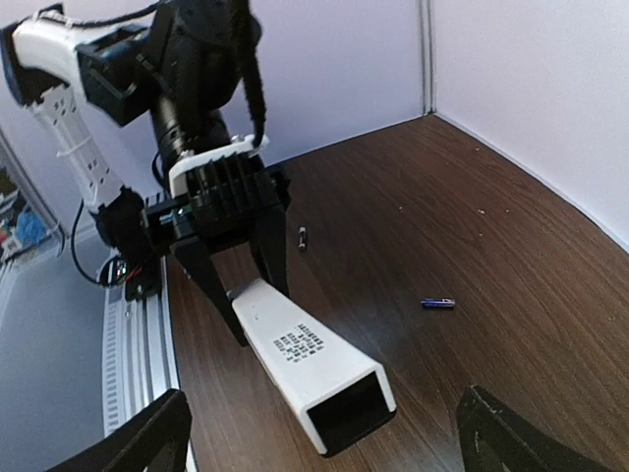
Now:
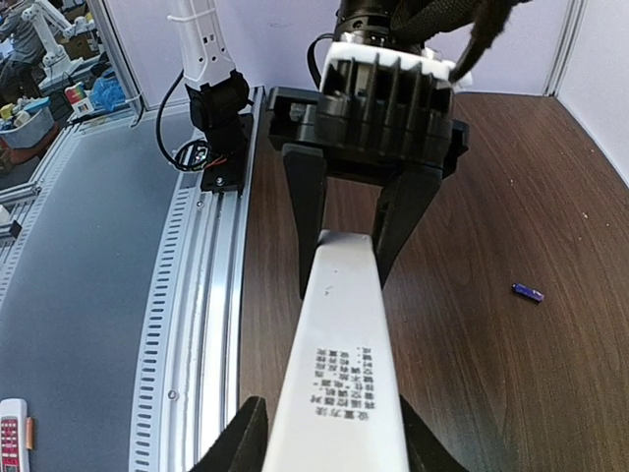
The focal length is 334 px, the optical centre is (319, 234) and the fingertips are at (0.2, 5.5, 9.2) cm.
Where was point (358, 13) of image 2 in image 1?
[170, 124]
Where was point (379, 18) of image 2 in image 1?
[184, 124]
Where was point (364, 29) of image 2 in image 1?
[180, 135]
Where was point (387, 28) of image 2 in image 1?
[193, 128]
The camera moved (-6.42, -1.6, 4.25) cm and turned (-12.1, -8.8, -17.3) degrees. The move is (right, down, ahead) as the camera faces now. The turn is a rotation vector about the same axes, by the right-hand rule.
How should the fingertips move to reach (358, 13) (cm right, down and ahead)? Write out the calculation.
In image 1: (170, 124)
Lens distortion: too large to triangulate
Depth ≈ 15.7 cm
Right of the camera ≈ 2.2 cm
Down from the camera ≈ -12.3 cm
From the fingertips = (right, down, depth) - fingertips = (2.2, -12.3, 15.7) - (0.2, 5.5, 9.2) = (2.0, -17.8, 6.5) cm
Would closing now pinch that exact spot? no
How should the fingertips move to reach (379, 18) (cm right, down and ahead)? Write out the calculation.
In image 1: (184, 124)
Lens distortion: too large to triangulate
Depth ≈ 15.2 cm
Right of the camera ≈ 3.3 cm
Down from the camera ≈ -11.6 cm
From the fingertips = (right, down, depth) - fingertips = (3.3, -11.6, 15.2) - (0.2, 5.5, 9.2) = (3.1, -17.1, 6.0) cm
Would closing now pinch that exact spot? no
